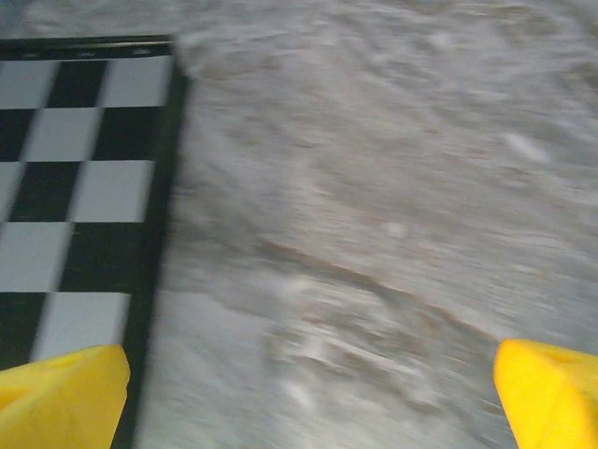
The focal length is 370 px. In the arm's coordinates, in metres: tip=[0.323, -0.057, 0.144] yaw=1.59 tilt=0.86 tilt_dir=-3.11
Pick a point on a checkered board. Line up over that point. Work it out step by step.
Checkered board: pixel (92, 107)
Spot straight below the gripper: (310, 375)
Gap right in the image ≈ -0.142 m
Gap up in the image ≈ 0.159 m
Image right, in the arm's axes = (cos(yaw), sin(yaw)) = (cos(1.59), sin(1.59)) = (-0.019, 1.000)
Image up, in the arm's axes = (-sin(yaw), cos(yaw)) = (-1.000, -0.019)
Move = gap right × image right + gap up × image up = -0.142 × (-0.019, 1.000) + 0.159 × (-1.000, -0.019) = (-0.156, -0.145) m
New position = tip + move = (0.323, -0.057) + (-0.156, -0.145) = (0.167, -0.202) m
Length of the move = √((-0.156)² + (-0.145)²) = 0.213 m
Lined up before the move (within 0.02 m)? 0.213 ≥ 0.02, so no
